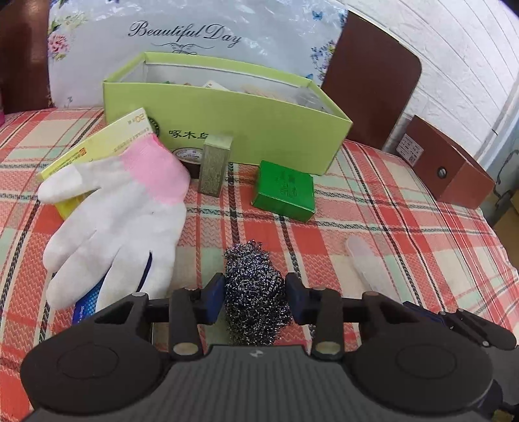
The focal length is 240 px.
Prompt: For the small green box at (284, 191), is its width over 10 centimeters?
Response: no

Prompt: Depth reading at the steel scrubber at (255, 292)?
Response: 13.1 centimeters

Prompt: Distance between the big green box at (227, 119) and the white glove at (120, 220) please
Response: 14.4 centimeters

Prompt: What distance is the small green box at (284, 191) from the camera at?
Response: 23.9 centimeters

